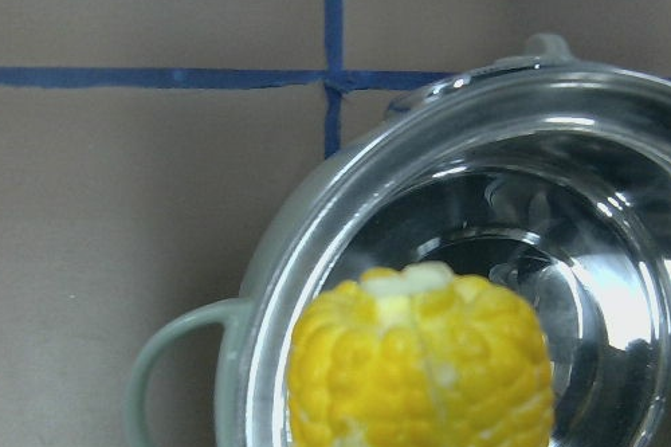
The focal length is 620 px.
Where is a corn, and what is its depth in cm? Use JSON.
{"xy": [419, 400], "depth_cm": 9.9}
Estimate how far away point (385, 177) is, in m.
0.207
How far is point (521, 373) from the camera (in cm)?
10.4
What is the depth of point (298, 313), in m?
0.201
